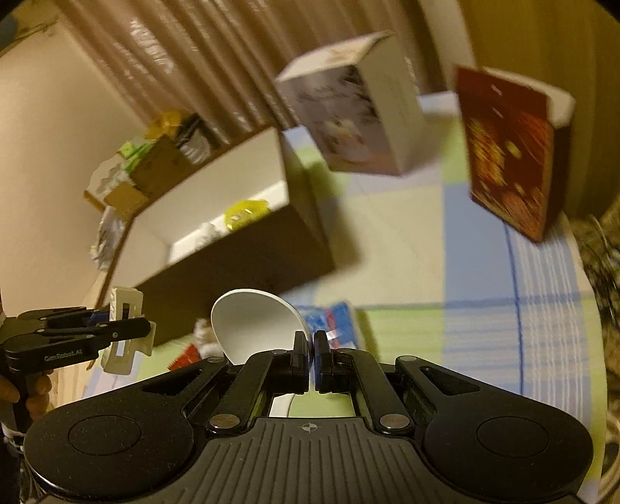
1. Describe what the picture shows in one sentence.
A black gripper holds a round white dish over a table with a checked cloth, where an open box with a few items inside and two upright printed cartons stand, while another gripper holding a white object is visible at the left.
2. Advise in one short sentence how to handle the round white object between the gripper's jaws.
Hold it gently but firmly by its rim so it doesn't slip or get damaged.
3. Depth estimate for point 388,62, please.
300 millimeters
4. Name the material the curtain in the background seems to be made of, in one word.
Fabric
